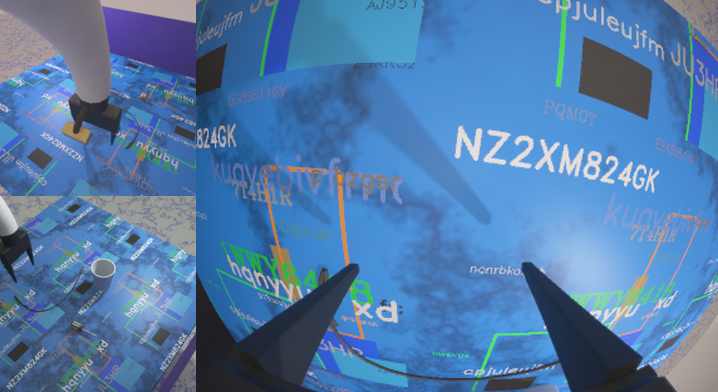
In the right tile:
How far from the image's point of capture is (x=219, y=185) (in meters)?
0.124

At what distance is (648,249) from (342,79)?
0.259 m

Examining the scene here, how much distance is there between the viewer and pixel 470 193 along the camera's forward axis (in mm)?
130

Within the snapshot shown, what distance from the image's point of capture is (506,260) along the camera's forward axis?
14.5cm

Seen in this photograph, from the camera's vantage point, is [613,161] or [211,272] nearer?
[613,161]

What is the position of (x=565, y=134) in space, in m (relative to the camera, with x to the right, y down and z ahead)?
(0.062, -0.035, 0.119)

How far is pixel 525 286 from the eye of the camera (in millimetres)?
152

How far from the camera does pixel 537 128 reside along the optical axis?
118 mm

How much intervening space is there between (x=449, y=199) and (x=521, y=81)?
0.253 feet

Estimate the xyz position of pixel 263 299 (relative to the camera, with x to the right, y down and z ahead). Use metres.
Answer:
(-0.205, 0.107, 0.164)

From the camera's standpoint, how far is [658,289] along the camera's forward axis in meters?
0.166

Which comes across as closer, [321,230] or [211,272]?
[321,230]

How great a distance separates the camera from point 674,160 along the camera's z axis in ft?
0.401

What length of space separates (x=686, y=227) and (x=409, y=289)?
10.28 inches

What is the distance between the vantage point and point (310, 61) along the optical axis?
10.2 centimetres

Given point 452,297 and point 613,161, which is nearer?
point 613,161

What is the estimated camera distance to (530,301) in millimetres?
158

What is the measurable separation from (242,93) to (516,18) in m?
0.188

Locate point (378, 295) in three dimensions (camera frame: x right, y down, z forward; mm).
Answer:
(-59, 74, 155)

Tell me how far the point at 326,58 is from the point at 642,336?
43.0 cm

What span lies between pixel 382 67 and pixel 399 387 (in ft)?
1.059
